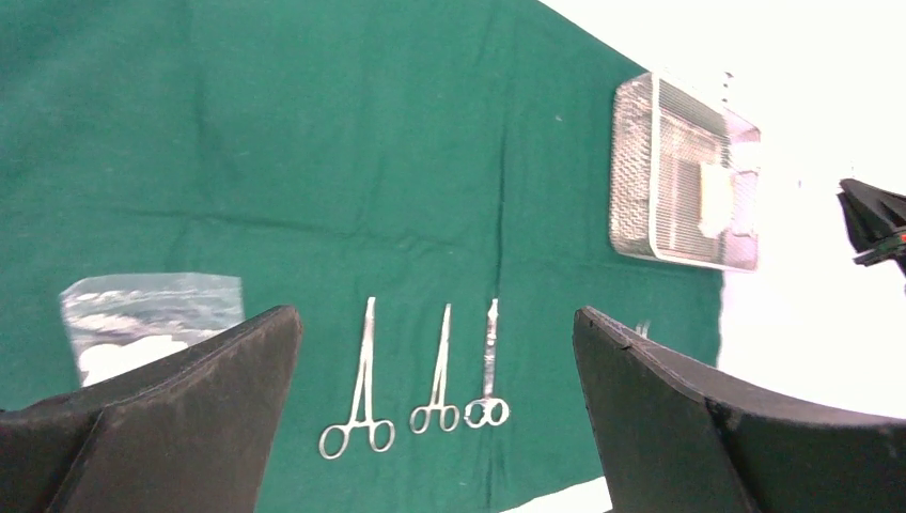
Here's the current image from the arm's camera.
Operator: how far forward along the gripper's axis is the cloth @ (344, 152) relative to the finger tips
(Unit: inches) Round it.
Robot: 10 in.
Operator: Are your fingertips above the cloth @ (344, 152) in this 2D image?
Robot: No.
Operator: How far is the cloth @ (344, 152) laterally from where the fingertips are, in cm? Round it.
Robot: 9 cm to the left.
